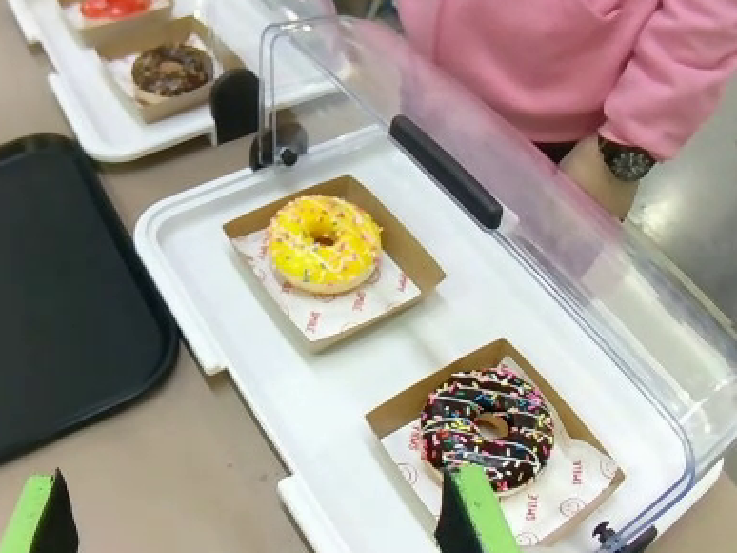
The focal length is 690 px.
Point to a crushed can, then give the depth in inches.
not in this picture

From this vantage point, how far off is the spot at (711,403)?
~13.0 inches

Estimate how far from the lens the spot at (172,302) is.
~20.4 inches

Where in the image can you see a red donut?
(117,0)

